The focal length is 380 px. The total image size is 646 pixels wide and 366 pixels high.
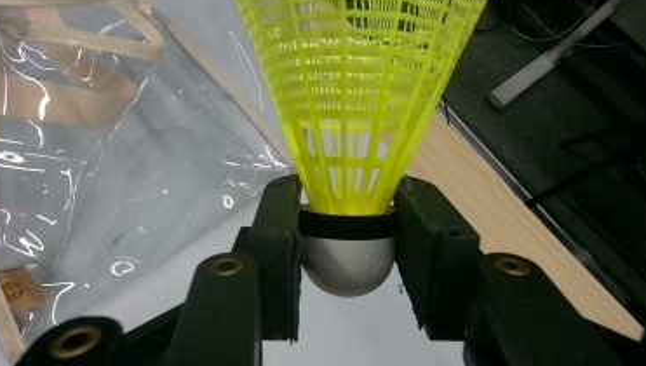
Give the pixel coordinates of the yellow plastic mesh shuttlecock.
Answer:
(357, 88)

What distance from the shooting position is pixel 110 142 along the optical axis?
31.8 centimetres

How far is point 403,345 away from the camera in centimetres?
31.0

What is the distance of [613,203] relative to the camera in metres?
1.286

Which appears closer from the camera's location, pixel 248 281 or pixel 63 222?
pixel 248 281

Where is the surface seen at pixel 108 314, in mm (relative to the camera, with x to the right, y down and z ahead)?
(-155, 95, 269)

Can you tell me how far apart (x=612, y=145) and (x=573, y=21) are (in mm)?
634

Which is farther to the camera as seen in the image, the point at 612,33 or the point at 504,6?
the point at 504,6

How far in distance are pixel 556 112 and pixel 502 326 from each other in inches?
62.86

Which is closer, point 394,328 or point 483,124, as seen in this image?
point 394,328

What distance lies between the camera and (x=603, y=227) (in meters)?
1.237

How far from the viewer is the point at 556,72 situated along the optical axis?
1.481 metres

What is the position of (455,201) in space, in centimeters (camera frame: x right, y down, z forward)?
(13.9, 1.9, 40.0)

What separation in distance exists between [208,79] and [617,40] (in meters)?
1.620

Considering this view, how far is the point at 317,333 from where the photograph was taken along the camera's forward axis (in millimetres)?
298

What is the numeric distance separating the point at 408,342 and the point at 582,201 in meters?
1.233

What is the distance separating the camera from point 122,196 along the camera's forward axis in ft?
0.995

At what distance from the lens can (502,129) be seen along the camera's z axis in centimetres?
130.6
